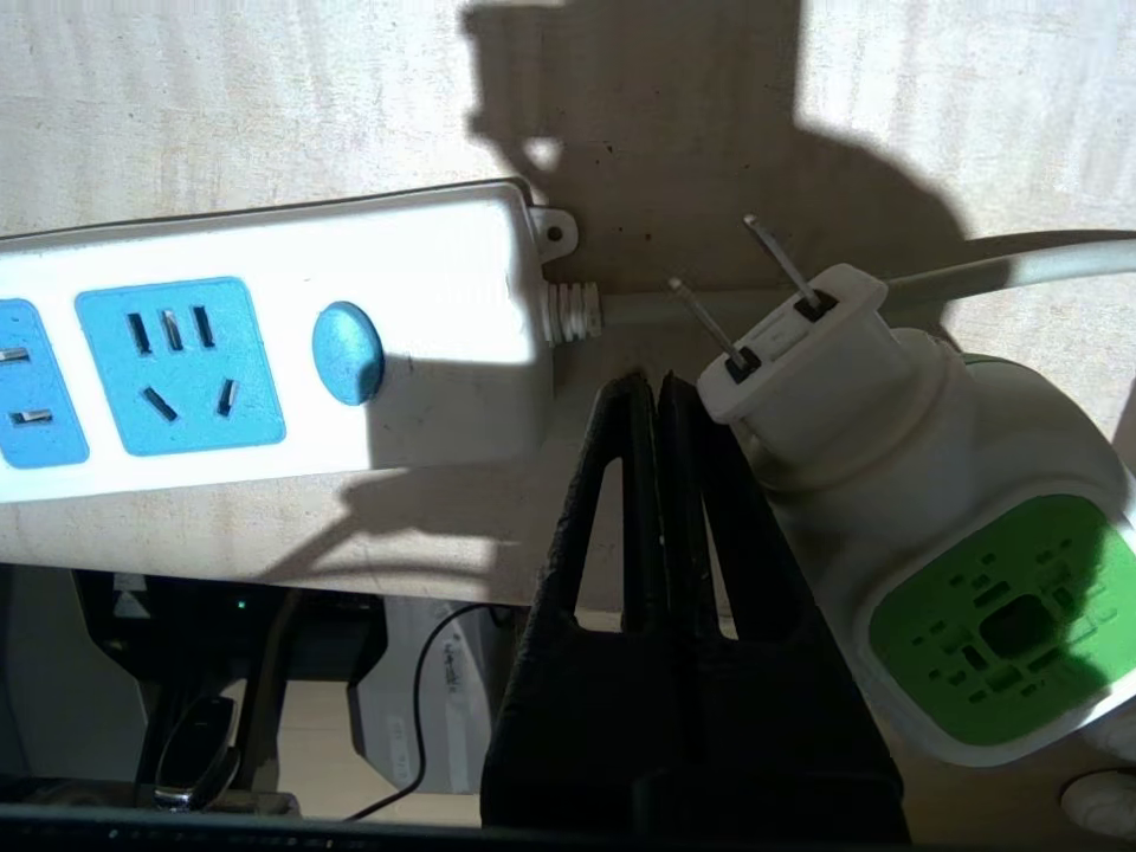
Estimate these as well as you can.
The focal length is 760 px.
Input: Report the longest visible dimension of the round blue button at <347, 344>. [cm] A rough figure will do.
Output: About 2 centimetres, I think.
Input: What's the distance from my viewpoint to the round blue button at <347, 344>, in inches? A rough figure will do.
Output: About 6 inches.
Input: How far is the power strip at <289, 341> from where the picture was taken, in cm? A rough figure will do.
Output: 15 centimetres, roughly.
